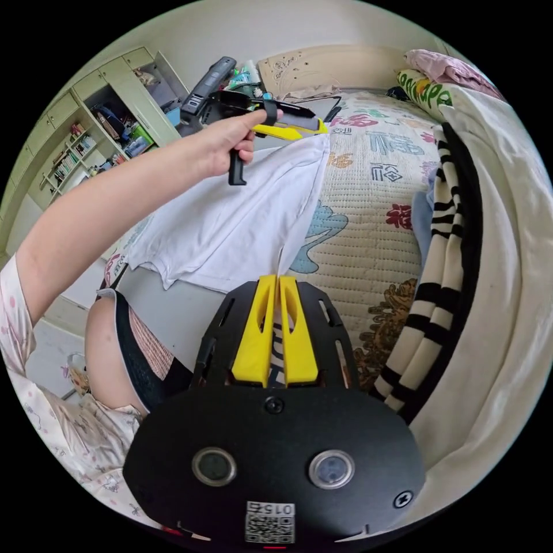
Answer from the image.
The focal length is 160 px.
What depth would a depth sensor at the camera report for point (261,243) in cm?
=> 22.6 centimeters or so.
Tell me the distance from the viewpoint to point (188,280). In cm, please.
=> About 23.8 centimeters.
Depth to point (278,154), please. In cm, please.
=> Maybe 28.1 centimeters.
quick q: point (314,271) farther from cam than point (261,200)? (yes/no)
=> No.
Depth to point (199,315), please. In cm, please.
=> I'd estimate 20.9 centimeters.
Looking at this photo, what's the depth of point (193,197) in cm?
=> Somewhere near 35.8 centimeters.
